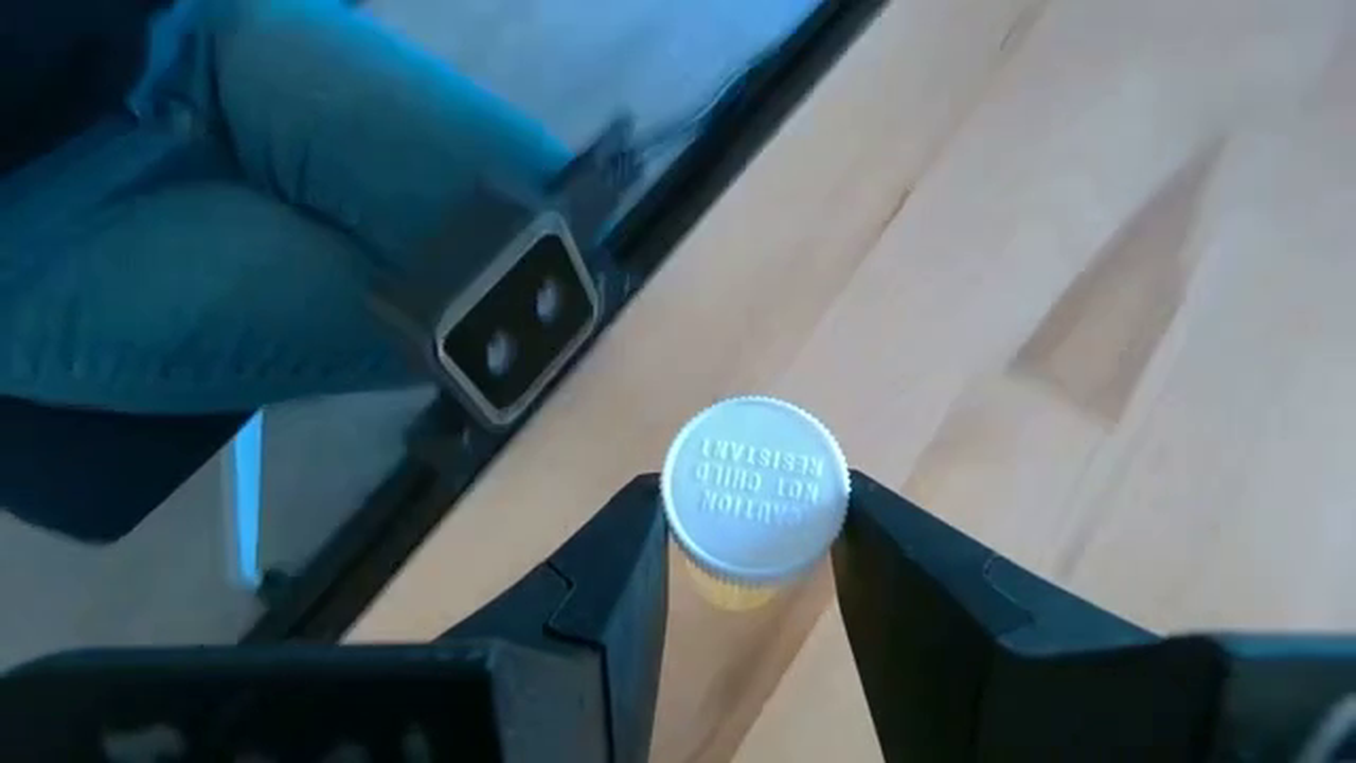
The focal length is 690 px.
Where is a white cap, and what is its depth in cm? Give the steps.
Pixel: (755, 486)
Edge pixels: (662, 490), (848, 490)
Size in the image = 848 - 662 = 186 px
Real size ≈ 2.6 cm
Depth = focal length · real size / size in the image = 690 · 2.6 / 186 = 9.6 cm
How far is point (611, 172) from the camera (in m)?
0.185
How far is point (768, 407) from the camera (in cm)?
9.8
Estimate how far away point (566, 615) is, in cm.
6.2
